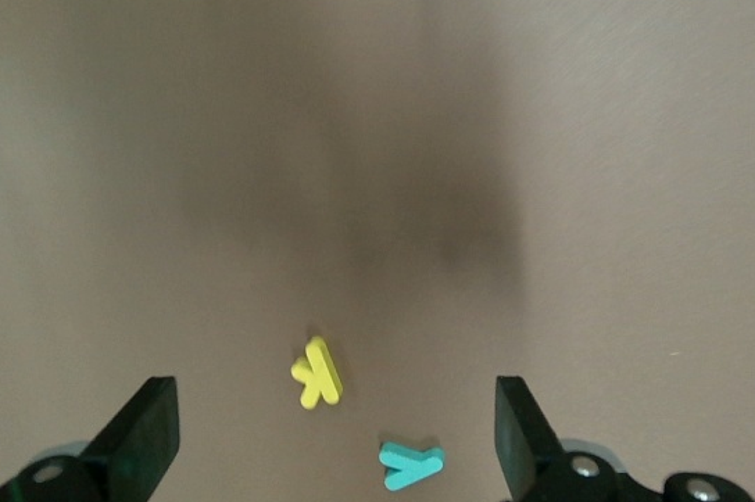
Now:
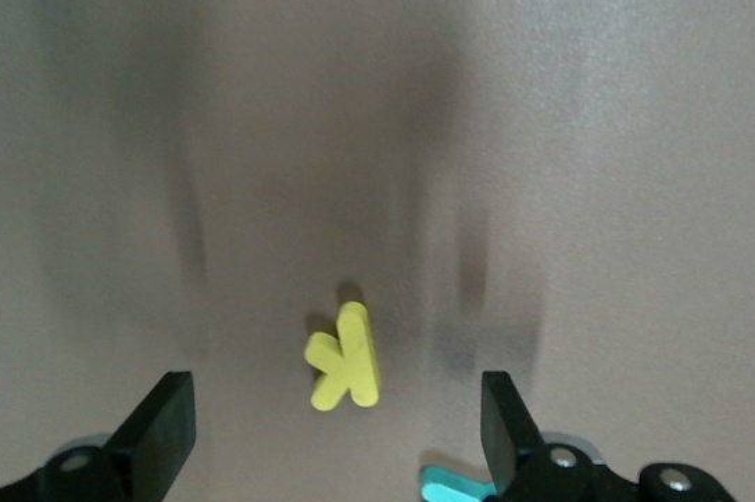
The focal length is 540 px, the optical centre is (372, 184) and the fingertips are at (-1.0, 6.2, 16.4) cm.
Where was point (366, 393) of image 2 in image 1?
[331, 395]
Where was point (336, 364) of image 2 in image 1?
[310, 377]
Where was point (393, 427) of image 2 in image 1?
[354, 417]
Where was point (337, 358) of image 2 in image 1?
[310, 373]
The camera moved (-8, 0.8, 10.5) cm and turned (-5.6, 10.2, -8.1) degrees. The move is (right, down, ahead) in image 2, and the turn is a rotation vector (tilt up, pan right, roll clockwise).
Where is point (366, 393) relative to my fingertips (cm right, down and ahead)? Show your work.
Same point in image 1: (331, 395)
Lens distortion: small
Corrected for the turn = (331, 395) rotated by (5.6, -10.2, 8.1) degrees = (209, 328)
Disparity in x = 209 - 366 = -157 px
Pixels from centre = 209 - 372 = -163 px
Depth = (focal length · move right - pixels from centre · move ahead) / disparity = (540 · (-8) - (-163) · 10.5) / (-157) = (-4320 - (-1711.5)) / (-157) = -2608.5 / (-157) = 16.6 cm
Right of the camera = (x - centre x) · depth / focal length = (366 - 372) · 16.6 / 540 = -0.2 cm
Down from the camera = (y - centre y) · depth / focal length = (393 - 184) · 16.6 / 540 = 6.4 cm
From the fingertips = (right, down, depth) - fingertips = (-0.2, 6.4, 16.6) - (-1.0, 6.2, 16.4) = (0.8, 0.2, 0.2) cm
If I closed now, would that point be between the fingertips? yes
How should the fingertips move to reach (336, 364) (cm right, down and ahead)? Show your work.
Same point in image 1: (310, 377)
Lens distortion: small
Corrected for the turn = (310, 377) rotated by (5.6, -10.2, 8.1) degrees = (189, 308)
Disparity in x = 189 - 336 = -147 px
Pixels from centre = 189 - 372 = -183 px
Depth = (focal length · move right - pixels from centre · move ahead) / disparity = (540 · (-8) - (-183) · 10.5) / (-147) = (-4320 - (-1921.5)) / (-147) = -2398.5 / (-147) = 16.3 cm
Right of the camera = (x - centre x) · depth / focal length = (336 - 372) · 16.3 / 540 = -1.1 cm
Down from the camera = (y - centre y) · depth / focal length = (364 - 184) · 16.3 / 540 = 5.4 cm
From the fingertips = (right, down, depth) - fingertips = (-1.1, 5.4, 16.3) - (-1.0, 6.2, 16.4) = (-0.1, -0.8, -0.1) cm
If I closed now, would that point be between the fingertips? yes
